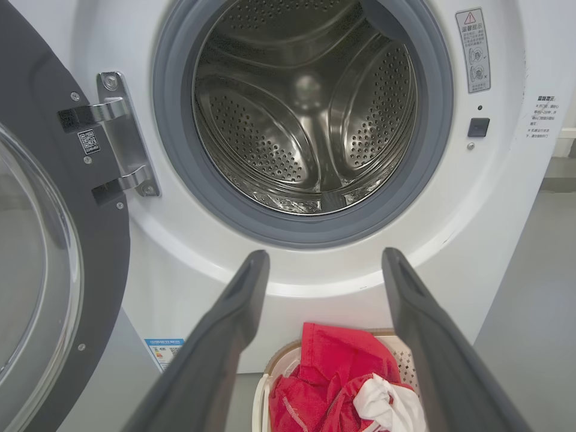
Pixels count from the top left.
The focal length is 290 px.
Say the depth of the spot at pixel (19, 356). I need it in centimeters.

25 cm

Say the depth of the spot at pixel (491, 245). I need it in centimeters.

39 cm

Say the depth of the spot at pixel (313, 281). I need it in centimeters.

46 cm

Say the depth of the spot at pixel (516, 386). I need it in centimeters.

49 cm

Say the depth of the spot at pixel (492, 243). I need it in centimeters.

39 cm

